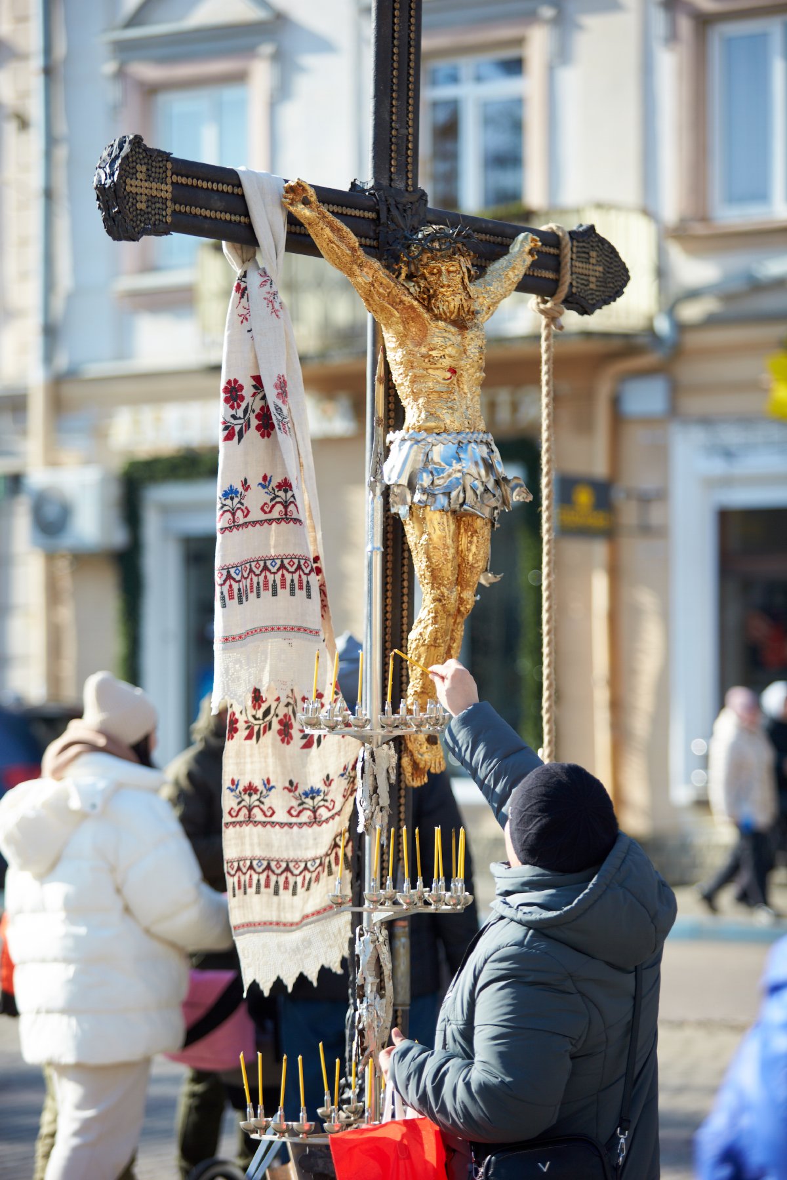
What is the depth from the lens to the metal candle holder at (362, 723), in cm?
545.3
